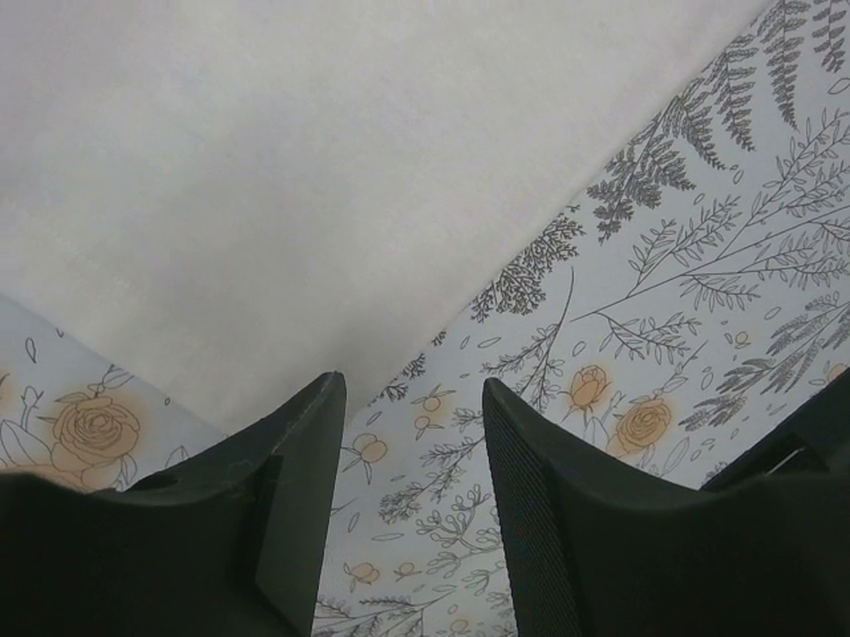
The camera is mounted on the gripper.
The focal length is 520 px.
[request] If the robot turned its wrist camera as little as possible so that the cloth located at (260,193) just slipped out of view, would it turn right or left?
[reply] right
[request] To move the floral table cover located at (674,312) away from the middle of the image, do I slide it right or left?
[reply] right
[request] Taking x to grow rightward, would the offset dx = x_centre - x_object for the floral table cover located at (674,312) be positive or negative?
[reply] negative
